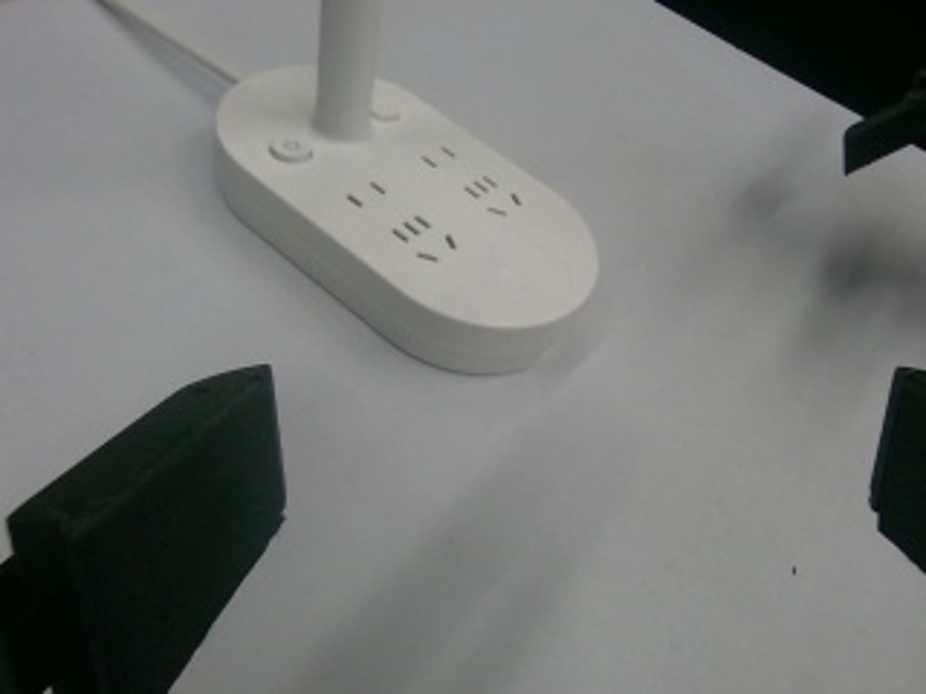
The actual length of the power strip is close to seventeen centimetres.
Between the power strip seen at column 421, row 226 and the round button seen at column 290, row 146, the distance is six centimetres.
